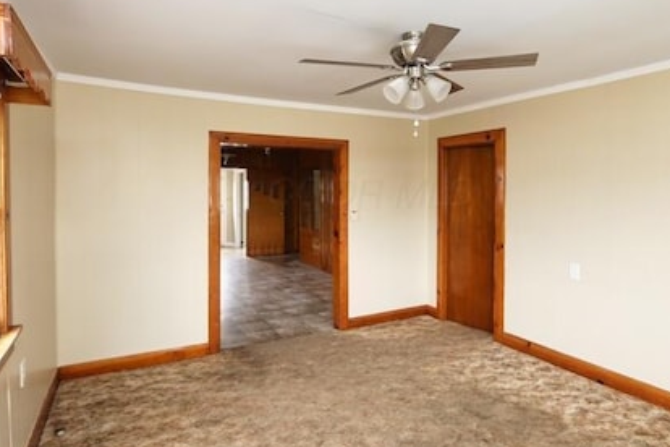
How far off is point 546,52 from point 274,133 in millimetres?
2626

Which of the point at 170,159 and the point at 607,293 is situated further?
the point at 170,159

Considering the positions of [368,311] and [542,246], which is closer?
[542,246]

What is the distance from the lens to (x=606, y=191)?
344 cm

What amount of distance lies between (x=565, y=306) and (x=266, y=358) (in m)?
2.67

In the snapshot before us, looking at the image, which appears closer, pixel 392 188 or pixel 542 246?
pixel 542 246

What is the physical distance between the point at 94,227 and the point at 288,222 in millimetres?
6747

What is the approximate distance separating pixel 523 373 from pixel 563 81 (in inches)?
96.5

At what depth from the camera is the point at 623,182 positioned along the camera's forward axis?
330cm

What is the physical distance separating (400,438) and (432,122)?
3.57 metres

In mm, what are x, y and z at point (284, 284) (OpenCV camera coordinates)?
(-783, 948, 7485)

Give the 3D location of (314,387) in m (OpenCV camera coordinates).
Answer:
(-0.14, 1.24, 3.61)

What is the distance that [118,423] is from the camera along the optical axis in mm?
3139

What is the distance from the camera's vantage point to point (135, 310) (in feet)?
13.3

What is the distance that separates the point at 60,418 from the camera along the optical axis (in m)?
3.22

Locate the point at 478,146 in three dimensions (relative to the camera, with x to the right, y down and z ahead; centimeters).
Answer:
(156, -84, 476)

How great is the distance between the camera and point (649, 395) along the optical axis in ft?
10.5

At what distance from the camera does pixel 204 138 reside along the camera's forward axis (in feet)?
13.9

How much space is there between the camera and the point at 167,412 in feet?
10.7

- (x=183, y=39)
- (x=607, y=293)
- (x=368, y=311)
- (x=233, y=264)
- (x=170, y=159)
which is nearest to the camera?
(x=183, y=39)

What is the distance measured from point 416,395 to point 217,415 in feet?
4.58

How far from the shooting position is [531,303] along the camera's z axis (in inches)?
163

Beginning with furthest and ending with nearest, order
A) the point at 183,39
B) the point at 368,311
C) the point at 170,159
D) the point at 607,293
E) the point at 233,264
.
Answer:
1. the point at 233,264
2. the point at 368,311
3. the point at 170,159
4. the point at 607,293
5. the point at 183,39
